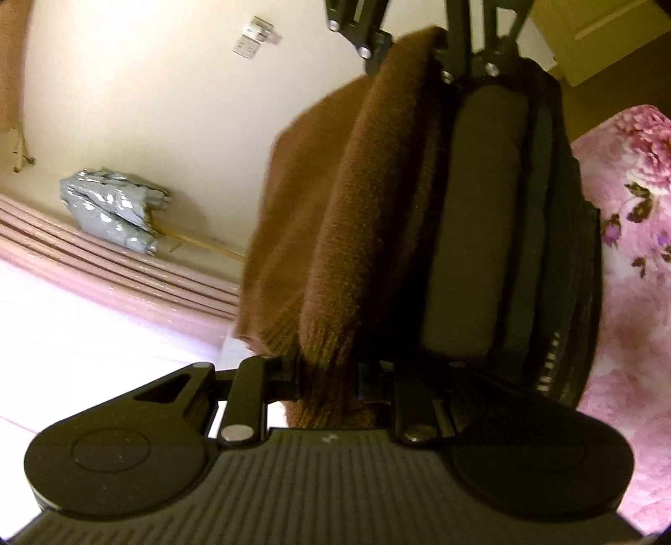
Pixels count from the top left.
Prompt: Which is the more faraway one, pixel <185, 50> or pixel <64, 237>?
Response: pixel <64, 237>

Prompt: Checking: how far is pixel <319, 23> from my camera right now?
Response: 3.3 ft

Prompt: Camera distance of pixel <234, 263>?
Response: 7.0 ft

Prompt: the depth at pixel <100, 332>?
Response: 4.4 ft

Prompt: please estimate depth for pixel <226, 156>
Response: 5.2 ft

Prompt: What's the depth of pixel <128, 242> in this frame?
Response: 4.9 ft

